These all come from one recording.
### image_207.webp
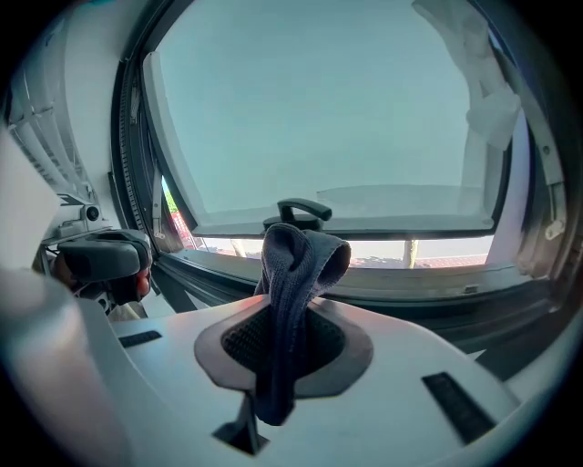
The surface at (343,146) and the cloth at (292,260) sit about 20.4 cm from each other.
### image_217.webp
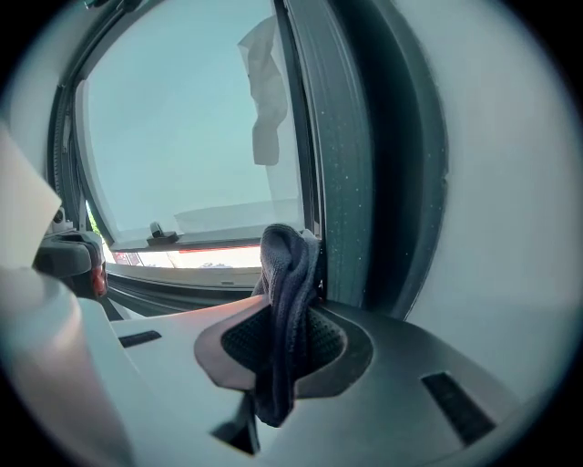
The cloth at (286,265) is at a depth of 9.0 cm.
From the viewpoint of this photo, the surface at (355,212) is 7.7 cm away.
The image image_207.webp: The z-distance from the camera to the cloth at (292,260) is 9.5 cm.
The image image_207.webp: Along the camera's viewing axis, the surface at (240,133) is 24.5 cm out.
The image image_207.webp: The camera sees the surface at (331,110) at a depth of 17.2 cm.
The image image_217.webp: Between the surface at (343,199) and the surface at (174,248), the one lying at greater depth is the surface at (174,248).
